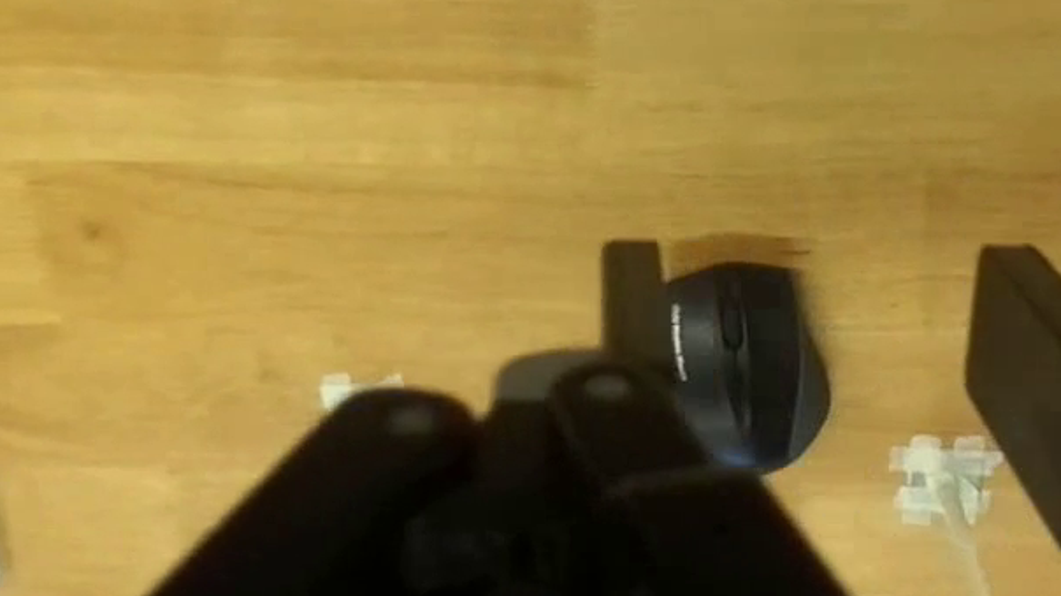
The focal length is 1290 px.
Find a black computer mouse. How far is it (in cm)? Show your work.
Location: (749, 363)
Endpoints: (713, 267), (777, 468)
Apparent span = sqrt((777 - 713)**2 + (468 - 267)**2) = 211 px
Physical span ~ 8.9 cm
Depth = focal length * physical span / apparent span = 1290 * 8.9 / 211 = 54.4 cm
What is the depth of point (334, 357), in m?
0.56
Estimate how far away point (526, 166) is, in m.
0.51
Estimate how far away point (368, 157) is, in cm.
51.4
